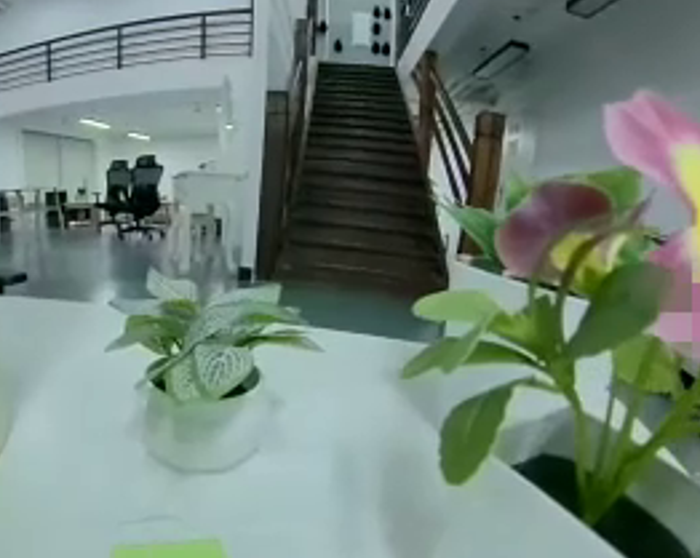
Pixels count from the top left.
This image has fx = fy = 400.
Prompt: Depth to pixel <321, 148>, please. Don't use digits.
Response: Three hundred eighty-five centimetres.

Prompt: Is the separation between pixel <28, 340> and the camera under 10 centimetres? (yes/no)
Response: No.

Prompt: the depth at pixel <76, 185>? Don't use digits.
Response: Four hundred fifty-four centimetres.

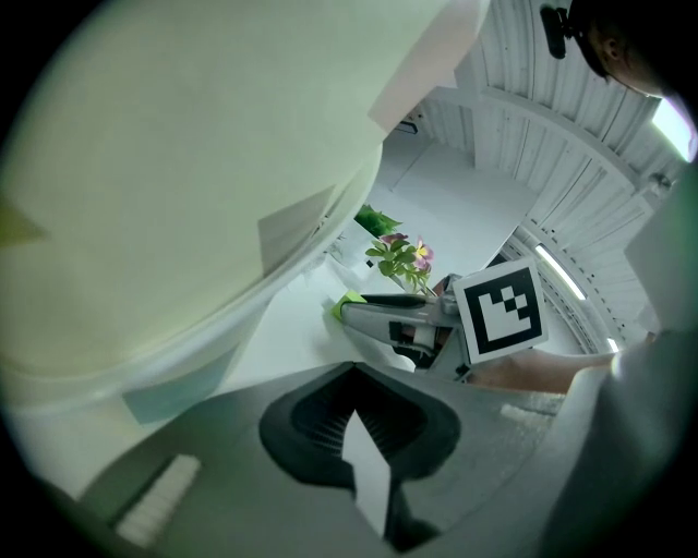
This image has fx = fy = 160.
Prompt: Depth to the green block located at <337, 312>, please. Don't use digits.
Response: Twenty centimetres.

Prompt: Is the separation between pixel <414, 209> and the camera under 100 centimetres? (yes/no)
Response: No.

Prompt: the depth at pixel <438, 344>? Don't use digits.
Response: Thirteen centimetres.

